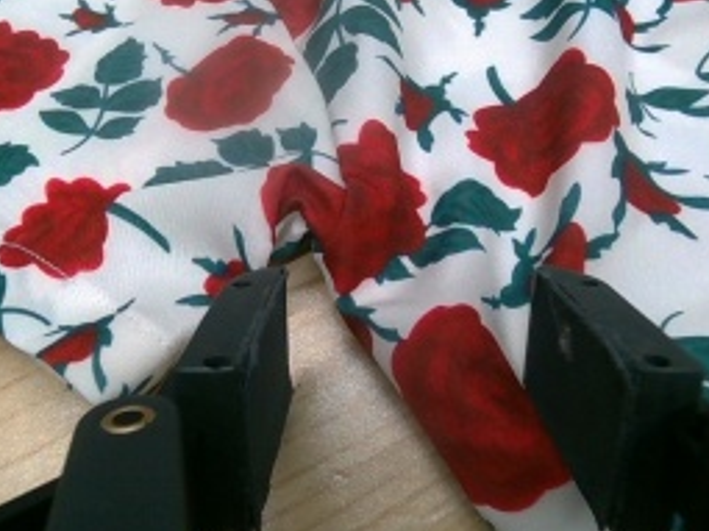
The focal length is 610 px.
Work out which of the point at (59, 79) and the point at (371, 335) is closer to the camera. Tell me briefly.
Should be the point at (371, 335).
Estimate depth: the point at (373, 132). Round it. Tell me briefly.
About 5 in from the camera.
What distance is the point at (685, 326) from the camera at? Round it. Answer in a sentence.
It's roughly 4 in from the lens.
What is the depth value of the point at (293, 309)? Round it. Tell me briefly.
Roughly 4 in from the viewpoint.
